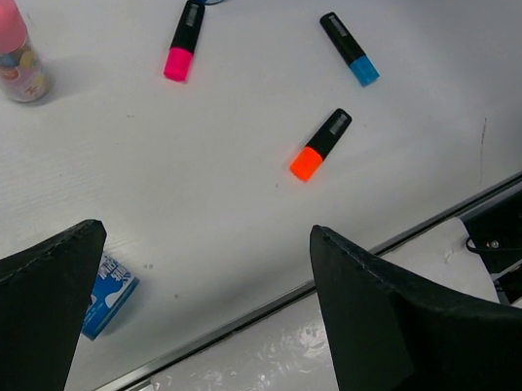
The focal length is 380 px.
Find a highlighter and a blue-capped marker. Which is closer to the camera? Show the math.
Highlighter: pixel (186, 34), depth: about 43.1 cm
Blue-capped marker: pixel (349, 48), depth: about 47.8 cm
Depths: 43.1 < 47.8
Answer: highlighter
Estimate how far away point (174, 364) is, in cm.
36.2
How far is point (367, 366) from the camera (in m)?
0.090
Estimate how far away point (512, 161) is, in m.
0.514
